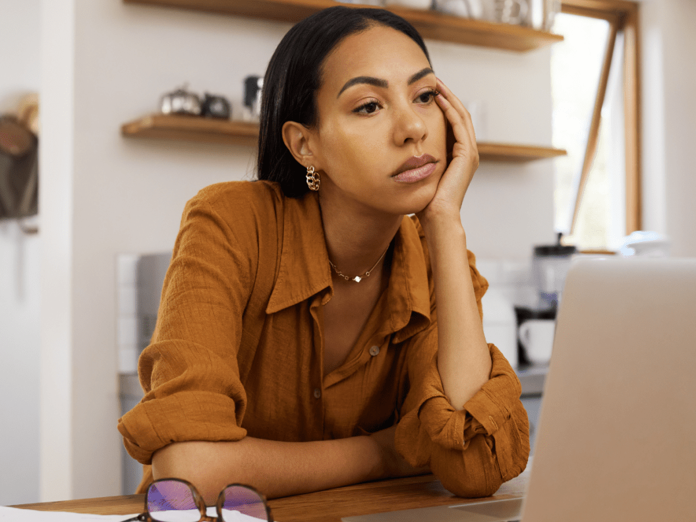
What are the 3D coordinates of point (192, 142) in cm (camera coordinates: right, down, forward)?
(-51, -39, 265)

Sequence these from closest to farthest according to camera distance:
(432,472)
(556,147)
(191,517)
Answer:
(191,517), (432,472), (556,147)

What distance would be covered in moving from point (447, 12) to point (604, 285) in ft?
8.42

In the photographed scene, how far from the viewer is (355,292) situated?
135 cm

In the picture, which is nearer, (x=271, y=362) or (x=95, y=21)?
(x=271, y=362)

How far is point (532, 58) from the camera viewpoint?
10.9ft

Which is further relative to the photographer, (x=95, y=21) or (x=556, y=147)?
(x=556, y=147)

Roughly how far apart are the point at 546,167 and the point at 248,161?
134 centimetres

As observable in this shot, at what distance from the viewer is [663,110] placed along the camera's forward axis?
3.77 meters

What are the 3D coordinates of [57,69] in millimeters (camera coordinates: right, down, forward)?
(-914, -603, 2555)

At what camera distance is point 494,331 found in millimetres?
2685

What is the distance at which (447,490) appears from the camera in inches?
40.6

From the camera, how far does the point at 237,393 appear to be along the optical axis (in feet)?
3.38

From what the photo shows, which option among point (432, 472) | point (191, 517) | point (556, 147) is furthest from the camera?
point (556, 147)

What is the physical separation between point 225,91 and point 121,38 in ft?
1.19

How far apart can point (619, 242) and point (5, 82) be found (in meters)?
2.87

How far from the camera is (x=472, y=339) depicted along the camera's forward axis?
1.13m

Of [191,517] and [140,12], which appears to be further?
[140,12]

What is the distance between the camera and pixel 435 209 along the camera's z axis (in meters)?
1.23

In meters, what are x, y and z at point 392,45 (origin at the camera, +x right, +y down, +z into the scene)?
(0.07, -0.32, 1.21)

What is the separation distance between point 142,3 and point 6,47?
115 cm

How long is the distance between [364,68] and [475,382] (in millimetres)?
482

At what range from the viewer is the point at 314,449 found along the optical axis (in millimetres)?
1042
